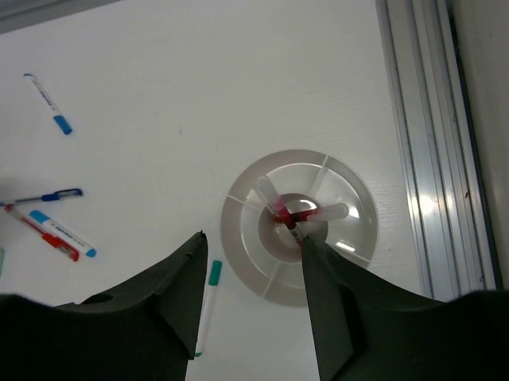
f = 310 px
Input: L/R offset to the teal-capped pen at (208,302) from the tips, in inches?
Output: Probably 2.4 inches to the left.
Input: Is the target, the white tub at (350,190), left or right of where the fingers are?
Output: The answer is right.
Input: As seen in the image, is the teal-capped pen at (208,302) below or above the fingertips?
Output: The teal-capped pen at (208,302) appears below the fingertips in the image.
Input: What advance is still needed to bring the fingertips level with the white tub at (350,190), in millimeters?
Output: Something like 109 millimeters.
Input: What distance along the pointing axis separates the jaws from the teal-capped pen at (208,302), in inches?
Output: 2.9 inches forward.
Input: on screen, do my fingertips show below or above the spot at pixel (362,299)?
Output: The fingertips appear above the spot at pixel (362,299) in the picture.
